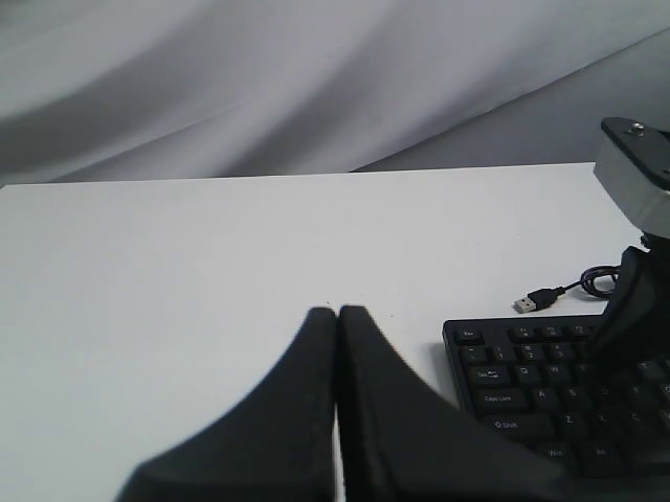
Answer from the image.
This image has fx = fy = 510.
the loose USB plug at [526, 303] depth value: 43.4 centimeters
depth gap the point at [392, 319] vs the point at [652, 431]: 10.2 centimeters
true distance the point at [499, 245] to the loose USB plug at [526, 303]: 9.2 centimeters
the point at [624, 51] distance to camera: 82.6 centimeters
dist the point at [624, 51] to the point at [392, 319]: 67.8 centimeters
